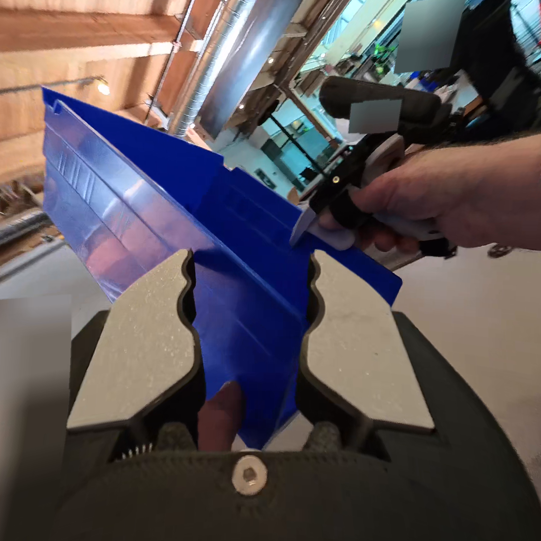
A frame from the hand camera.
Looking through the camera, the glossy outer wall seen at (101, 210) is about 19.4 centimetres away.
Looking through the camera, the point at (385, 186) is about 24.0 centimetres away.
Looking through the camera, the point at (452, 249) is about 26.6 centimetres away.
